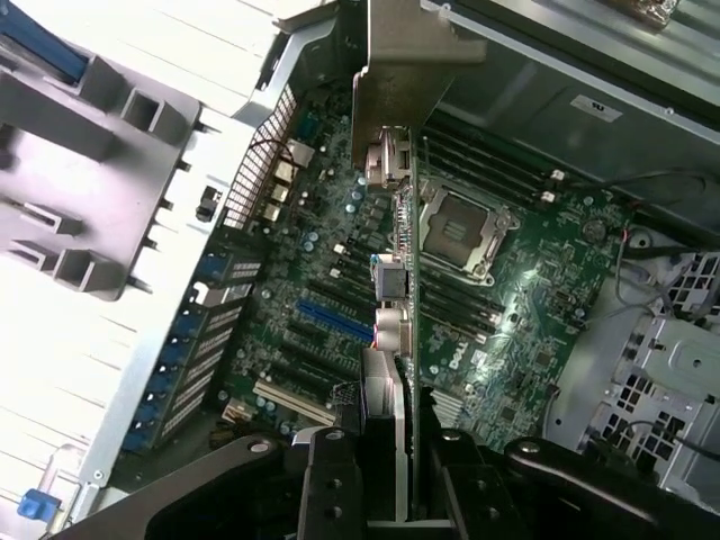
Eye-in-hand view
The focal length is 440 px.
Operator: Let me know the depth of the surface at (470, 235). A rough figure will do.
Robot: 39 centimeters
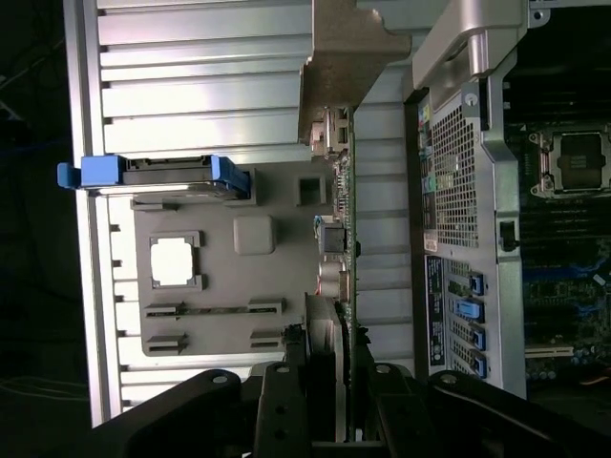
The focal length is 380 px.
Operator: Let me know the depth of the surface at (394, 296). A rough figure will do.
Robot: 42 centimeters
